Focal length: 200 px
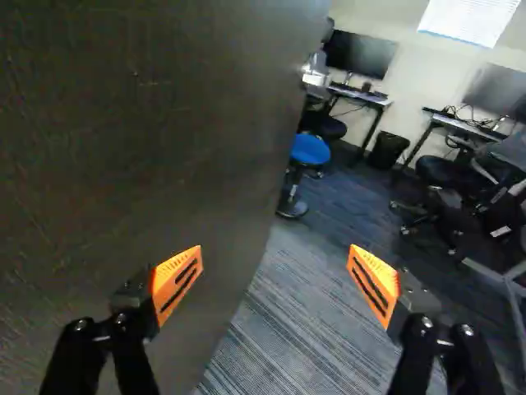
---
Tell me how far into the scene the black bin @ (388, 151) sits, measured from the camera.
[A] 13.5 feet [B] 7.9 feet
B

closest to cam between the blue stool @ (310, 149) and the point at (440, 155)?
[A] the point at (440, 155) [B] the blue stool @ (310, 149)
B

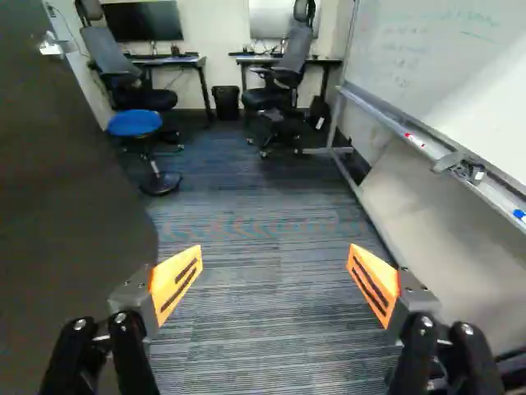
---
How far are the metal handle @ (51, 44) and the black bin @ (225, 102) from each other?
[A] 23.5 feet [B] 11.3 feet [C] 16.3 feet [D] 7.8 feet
D

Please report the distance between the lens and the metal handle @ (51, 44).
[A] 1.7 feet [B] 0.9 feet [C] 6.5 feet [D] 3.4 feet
A

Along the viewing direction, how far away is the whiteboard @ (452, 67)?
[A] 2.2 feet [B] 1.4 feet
A

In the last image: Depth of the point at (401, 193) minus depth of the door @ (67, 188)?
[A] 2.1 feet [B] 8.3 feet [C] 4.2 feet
A

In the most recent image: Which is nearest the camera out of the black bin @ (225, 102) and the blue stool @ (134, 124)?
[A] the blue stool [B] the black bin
A

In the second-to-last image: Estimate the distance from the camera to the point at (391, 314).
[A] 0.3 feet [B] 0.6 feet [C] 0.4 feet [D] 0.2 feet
C

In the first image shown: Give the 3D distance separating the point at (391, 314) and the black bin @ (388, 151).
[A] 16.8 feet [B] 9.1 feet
B

